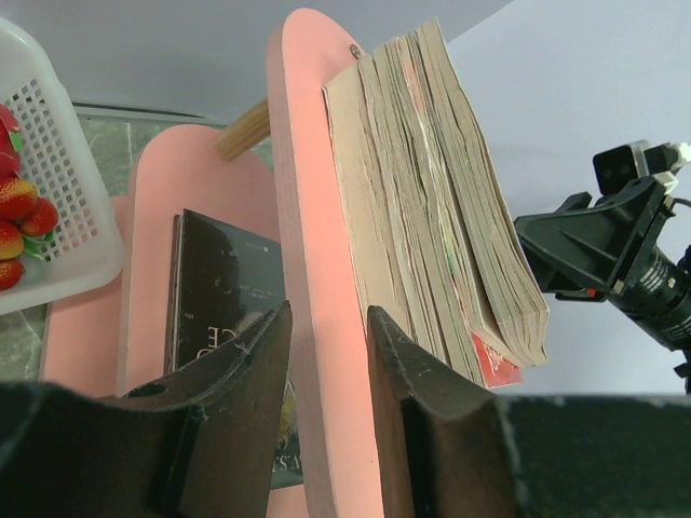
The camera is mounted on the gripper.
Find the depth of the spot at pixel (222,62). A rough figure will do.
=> 23 inches
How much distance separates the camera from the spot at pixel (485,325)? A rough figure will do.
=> 7 inches
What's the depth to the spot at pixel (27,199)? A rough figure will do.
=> 14 inches
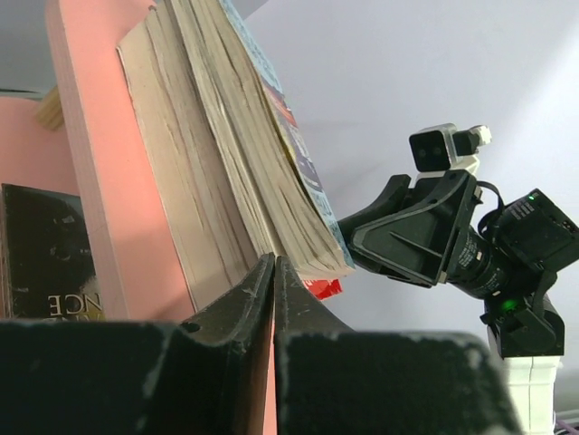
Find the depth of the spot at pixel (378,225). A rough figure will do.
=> 11 inches
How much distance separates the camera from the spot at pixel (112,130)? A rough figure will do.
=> 8 inches
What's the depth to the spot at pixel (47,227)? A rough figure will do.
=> 12 inches
